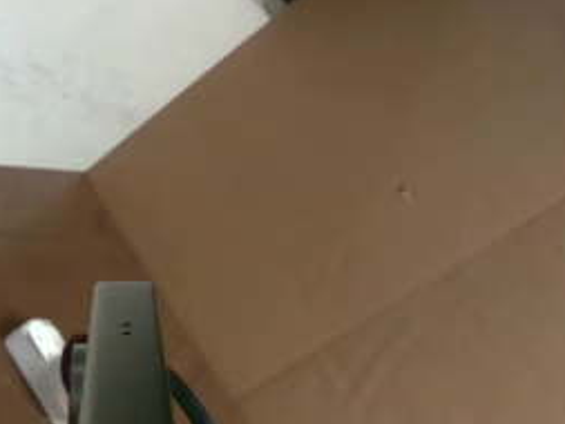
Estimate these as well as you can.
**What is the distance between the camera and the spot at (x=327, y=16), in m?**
1.002 m

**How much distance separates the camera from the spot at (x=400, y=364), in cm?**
99.2 cm

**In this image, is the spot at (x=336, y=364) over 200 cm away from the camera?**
nope

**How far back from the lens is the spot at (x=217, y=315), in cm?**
105.0 cm

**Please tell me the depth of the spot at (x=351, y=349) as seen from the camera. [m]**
1.006 m

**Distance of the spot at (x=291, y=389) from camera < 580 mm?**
nope

